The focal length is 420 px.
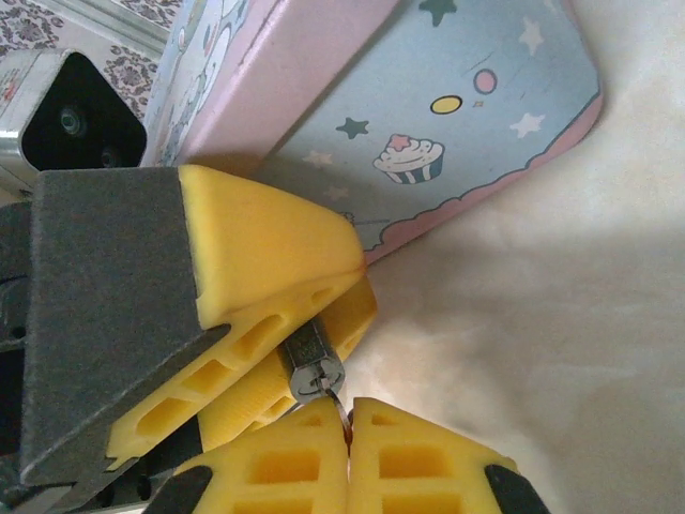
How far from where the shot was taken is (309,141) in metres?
0.101

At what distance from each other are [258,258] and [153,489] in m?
0.078

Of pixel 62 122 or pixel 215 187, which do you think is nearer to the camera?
pixel 215 187

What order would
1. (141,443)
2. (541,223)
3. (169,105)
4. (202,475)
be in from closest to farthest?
(202,475) < (141,443) < (541,223) < (169,105)

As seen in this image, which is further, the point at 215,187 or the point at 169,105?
the point at 169,105

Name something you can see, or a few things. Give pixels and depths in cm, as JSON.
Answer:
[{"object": "padlock", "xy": [313, 363], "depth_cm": 9.6}, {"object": "key", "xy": [344, 419], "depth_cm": 8.0}]

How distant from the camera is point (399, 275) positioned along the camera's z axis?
14.2 cm

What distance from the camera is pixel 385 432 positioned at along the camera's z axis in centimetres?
7.4

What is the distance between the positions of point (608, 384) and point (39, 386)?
10.5cm

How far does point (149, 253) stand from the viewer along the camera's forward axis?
0.266 ft

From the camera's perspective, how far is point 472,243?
0.121 m

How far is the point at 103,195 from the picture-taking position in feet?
0.281

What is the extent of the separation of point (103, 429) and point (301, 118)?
0.239 ft

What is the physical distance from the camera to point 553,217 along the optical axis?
103mm

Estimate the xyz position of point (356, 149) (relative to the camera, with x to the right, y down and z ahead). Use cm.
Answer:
(0.3, -2.7, 10.3)

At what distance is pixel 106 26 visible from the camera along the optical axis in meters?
0.631

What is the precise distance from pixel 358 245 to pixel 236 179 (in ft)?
0.103

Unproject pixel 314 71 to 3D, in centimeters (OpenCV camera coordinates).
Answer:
(-0.6, -3.7, 8.2)
